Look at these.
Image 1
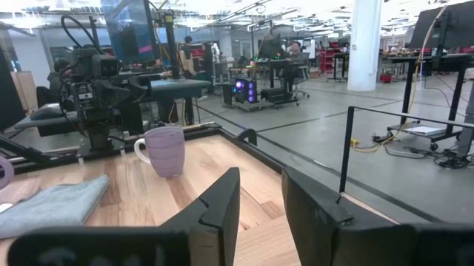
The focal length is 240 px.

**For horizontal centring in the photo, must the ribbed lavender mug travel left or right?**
right

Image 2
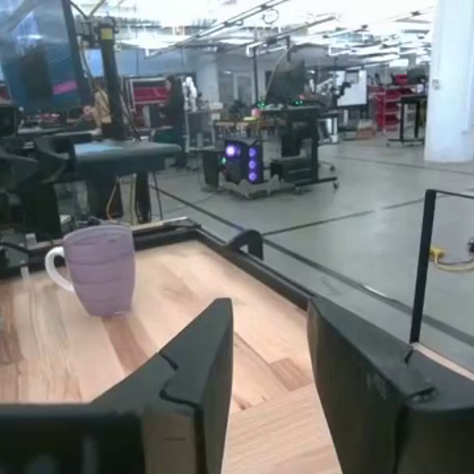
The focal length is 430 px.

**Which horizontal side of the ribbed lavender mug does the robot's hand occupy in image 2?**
right

